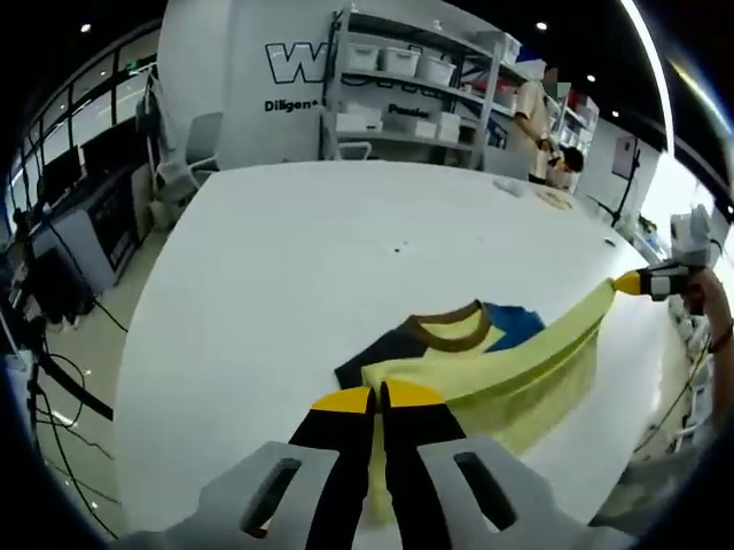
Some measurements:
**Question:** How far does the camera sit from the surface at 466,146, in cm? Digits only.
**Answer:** 205.6

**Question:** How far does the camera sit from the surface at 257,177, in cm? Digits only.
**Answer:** 66.9

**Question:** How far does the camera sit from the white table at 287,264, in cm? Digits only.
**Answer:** 38.2

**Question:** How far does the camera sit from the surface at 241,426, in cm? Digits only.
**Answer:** 18.7

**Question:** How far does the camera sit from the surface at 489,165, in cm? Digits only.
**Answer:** 113.5

